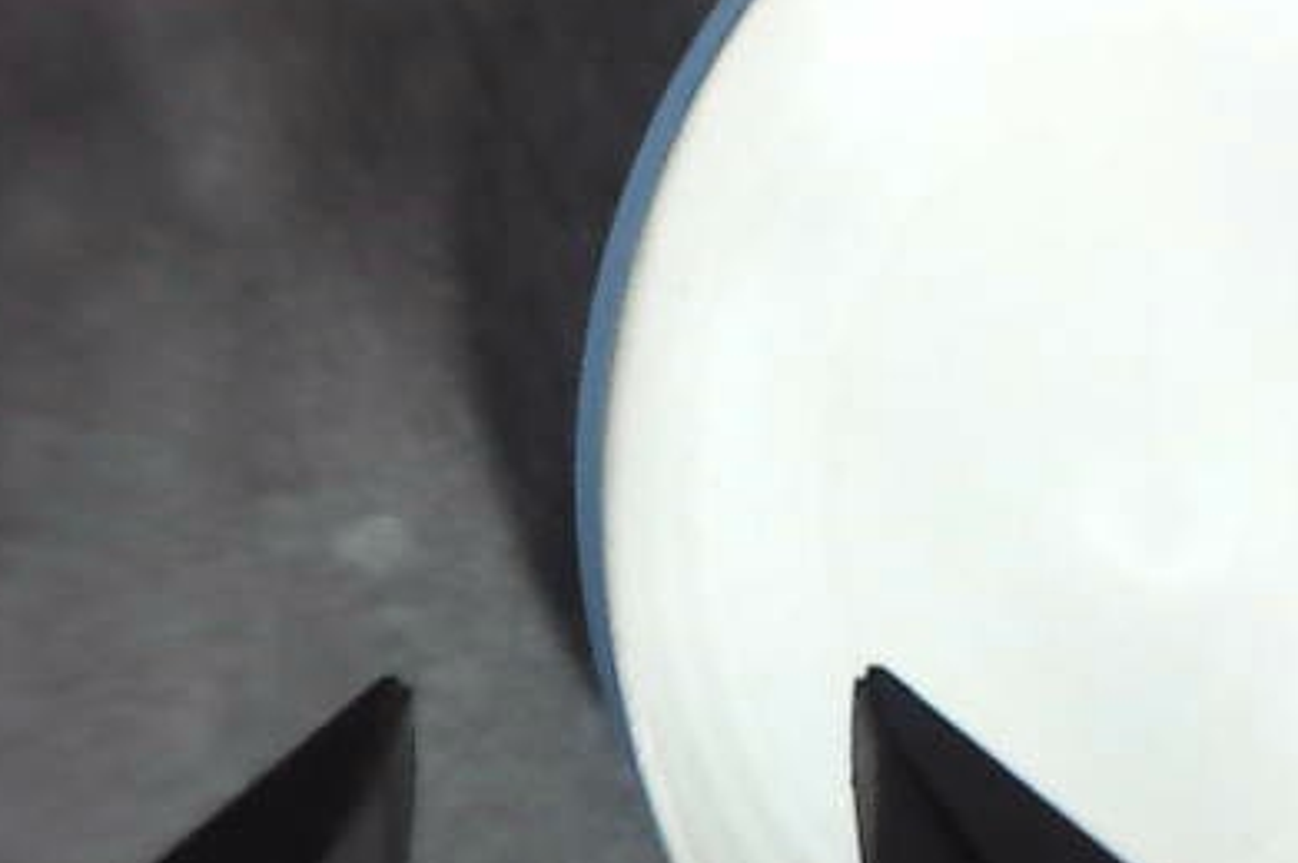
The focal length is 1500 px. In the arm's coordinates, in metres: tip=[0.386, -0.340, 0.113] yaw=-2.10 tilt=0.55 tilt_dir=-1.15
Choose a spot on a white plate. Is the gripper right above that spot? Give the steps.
White plate: pixel (1133, 320)
Spot straight below the gripper: (440, 627)
Offset right in the image ≈ 0.108 m
Offset up in the image ≈ 0.043 m
Image right, in the arm's axes = (cos(yaw), sin(yaw)) = (cos(-2.10), sin(-2.10)) = (-0.505, -0.863)
Image up, in the arm's axes = (-sin(yaw), cos(yaw)) = (0.863, -0.505)
Move = offset right · image right + offset up · image up = 0.108 · (-0.505, -0.863) + 0.043 · (0.863, -0.505) = (-0.017, -0.115) m
New position = tip + move = (0.386, -0.340) + (-0.017, -0.115) = (0.369, -0.455) m
Length of the move = √((-0.017)² + (-0.115)²) = 0.116 m
Lined up (within 0.02 m)? 0.116 ≥ 0.02, so no
